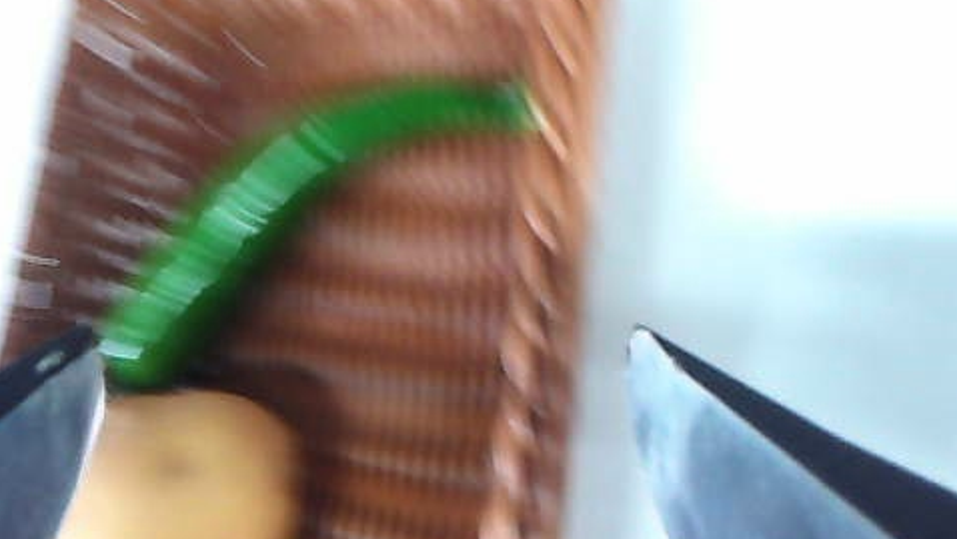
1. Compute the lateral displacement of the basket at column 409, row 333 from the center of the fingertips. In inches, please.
0.6 in right
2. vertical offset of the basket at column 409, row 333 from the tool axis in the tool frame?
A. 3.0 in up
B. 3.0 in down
B
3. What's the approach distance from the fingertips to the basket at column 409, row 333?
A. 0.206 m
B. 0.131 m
B
